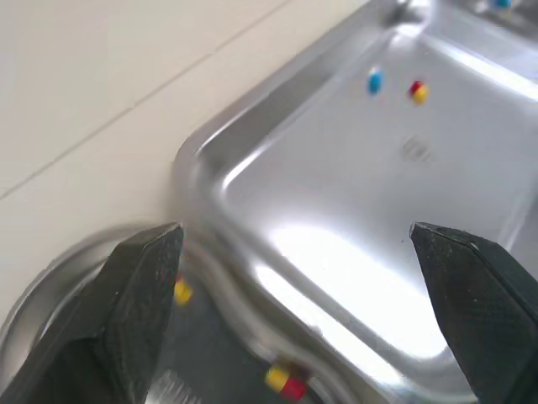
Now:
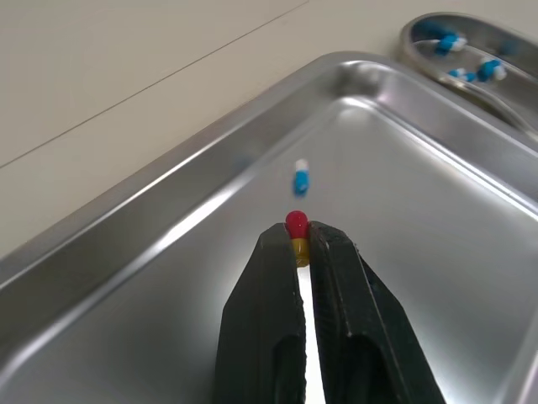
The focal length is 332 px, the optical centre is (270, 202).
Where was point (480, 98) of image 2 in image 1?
[498, 18]
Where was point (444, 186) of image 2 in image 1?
[473, 84]
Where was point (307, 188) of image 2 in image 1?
[381, 86]
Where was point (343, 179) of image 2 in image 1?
[402, 82]
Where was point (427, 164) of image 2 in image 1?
[460, 70]
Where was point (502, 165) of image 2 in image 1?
[515, 65]
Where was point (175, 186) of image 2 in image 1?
[300, 81]
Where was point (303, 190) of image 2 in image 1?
[378, 88]
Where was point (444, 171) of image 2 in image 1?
[472, 74]
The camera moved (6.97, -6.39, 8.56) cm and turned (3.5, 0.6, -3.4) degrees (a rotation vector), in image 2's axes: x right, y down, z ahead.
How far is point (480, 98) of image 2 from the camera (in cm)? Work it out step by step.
In image 1: (498, 18)
Lens distortion: small
Corrected for the turn = (498, 18) rotated by (-3.5, -0.6, 3.4) degrees = (496, 58)
Disparity in y = 58 − 98 = -40 px
Pixels from centre = 58 − 202 = -144 px
Depth = (focal length × move down − pixels from centre × move ahead) / disparity = (332 × (-6.39) − (-144) × 8.56) / (-40) = (-2121.48 − (-1232.64)) / (-40) = -888.84 / (-40) = 22.2 cm
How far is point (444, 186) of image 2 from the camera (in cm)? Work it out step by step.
In image 1: (473, 84)
Lens distortion: small
Corrected for the turn = (473, 84) rotated by (-3.5, -0.6, 3.4) degrees = (470, 119)
Disparity in y = 119 − 186 = -67 px
Pixels from centre = 119 − 202 = -83 px
Depth = (focal length × move down − pixels from centre × move ahead) / disparity = (332 × (-6.39) − (-83) × 8.56) / (-67) = (-2121.48 − (-710.48)) / (-67) = -1411 / (-67) = 21.1 cm
